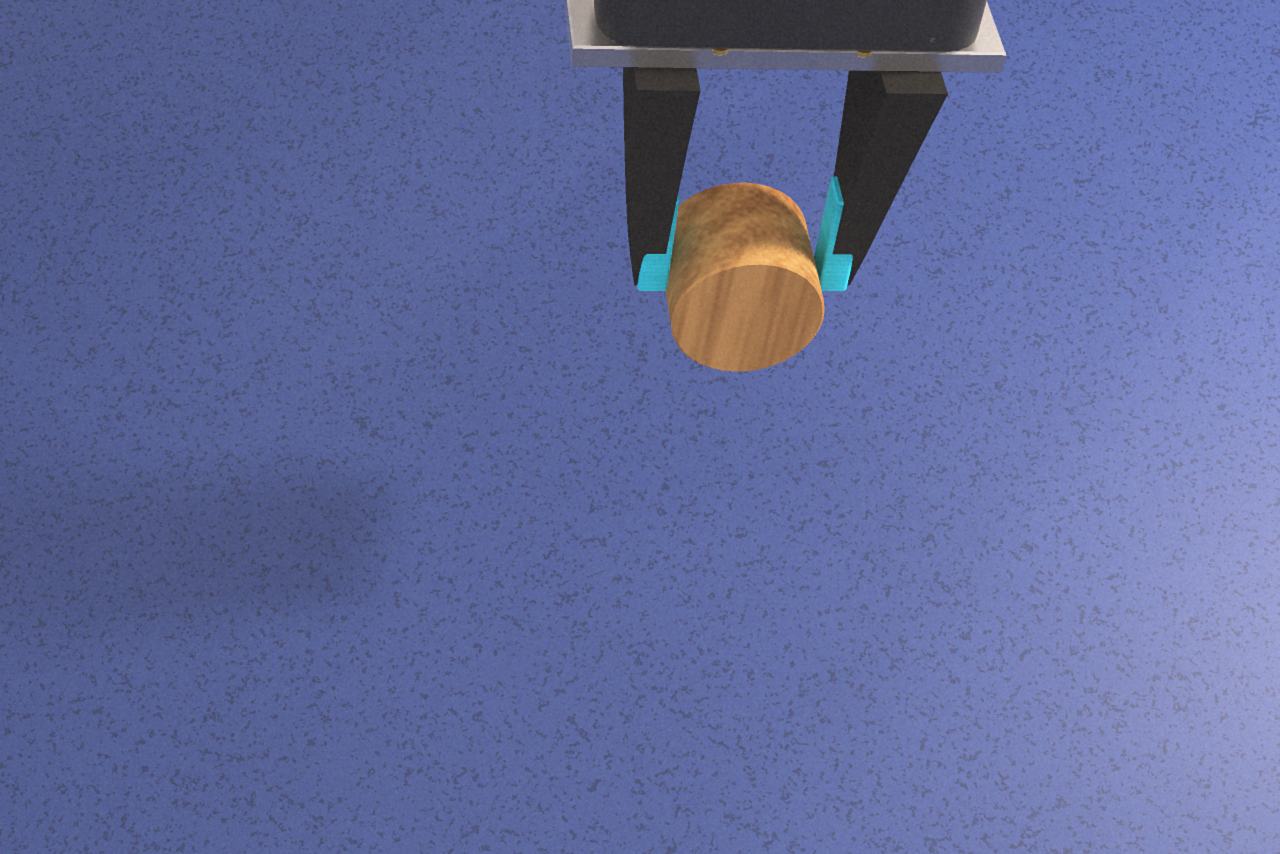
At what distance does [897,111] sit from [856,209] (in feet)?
0.129

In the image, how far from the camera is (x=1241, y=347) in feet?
2.091

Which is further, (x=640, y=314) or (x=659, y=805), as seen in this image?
(x=640, y=314)

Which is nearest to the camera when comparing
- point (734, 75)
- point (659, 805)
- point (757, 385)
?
point (659, 805)

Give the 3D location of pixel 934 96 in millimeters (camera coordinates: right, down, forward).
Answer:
(69, -77, 454)

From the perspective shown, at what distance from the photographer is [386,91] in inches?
26.86

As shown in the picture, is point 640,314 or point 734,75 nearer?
point 640,314

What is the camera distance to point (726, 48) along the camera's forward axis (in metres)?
0.447

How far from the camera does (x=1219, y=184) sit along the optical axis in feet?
2.197

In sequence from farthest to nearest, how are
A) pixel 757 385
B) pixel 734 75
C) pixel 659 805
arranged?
pixel 734 75
pixel 757 385
pixel 659 805

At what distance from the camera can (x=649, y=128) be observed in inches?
18.00

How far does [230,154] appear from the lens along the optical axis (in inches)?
26.27

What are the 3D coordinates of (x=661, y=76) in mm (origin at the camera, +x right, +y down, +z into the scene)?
(5, -81, 448)

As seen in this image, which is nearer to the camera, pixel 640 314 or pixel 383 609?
pixel 383 609

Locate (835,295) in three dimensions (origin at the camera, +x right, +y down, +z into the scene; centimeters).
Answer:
(6.5, -4.4, 64.4)

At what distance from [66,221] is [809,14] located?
1.030ft

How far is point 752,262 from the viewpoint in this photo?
1.617ft

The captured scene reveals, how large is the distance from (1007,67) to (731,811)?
29.4 cm

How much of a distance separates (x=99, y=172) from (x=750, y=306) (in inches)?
10.67

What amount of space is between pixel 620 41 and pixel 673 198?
0.170 feet

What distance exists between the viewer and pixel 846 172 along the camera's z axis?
0.491m

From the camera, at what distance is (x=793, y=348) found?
1.697ft

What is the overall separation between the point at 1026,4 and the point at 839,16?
0.949 feet
